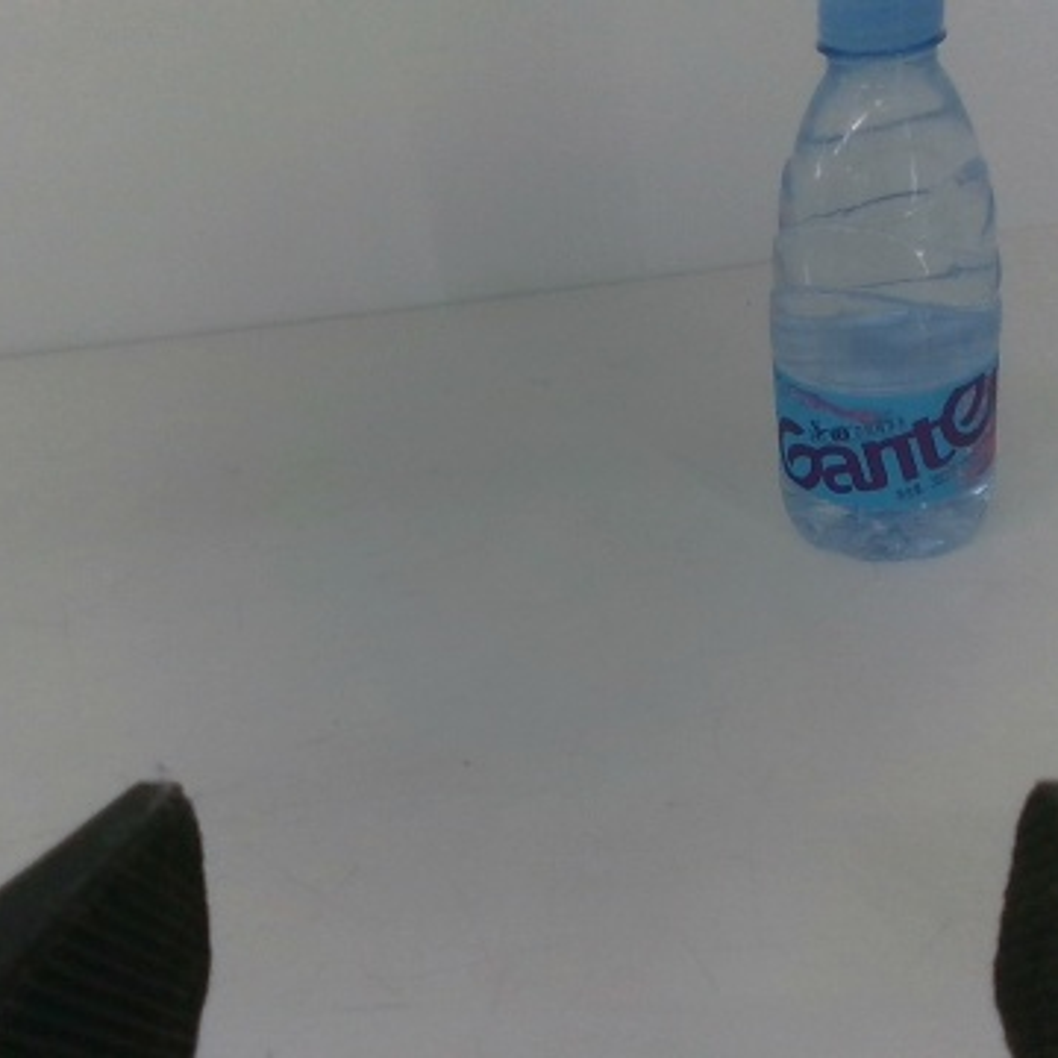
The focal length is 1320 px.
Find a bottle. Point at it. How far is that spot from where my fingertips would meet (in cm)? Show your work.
Where the fingertips would meet: at (594, 894), depth: about 11.9 cm
Bottle: at (889, 265), depth: about 36.2 cm
Ahead = object depth - fingertip depth = 36.2 - 11.9 = 24.3 cm
Right of the fingertips: about 9.5 cm
Down from the fingertips: about -10.6 cm
Total distance = sqrt(ahead^2 + right^2 + down^2) = sqrt(24.3^2 + 9.5^2 + (-10.6)^2) = 28.2 cm
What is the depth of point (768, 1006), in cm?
27.9
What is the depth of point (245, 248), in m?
0.618
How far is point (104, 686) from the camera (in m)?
0.413
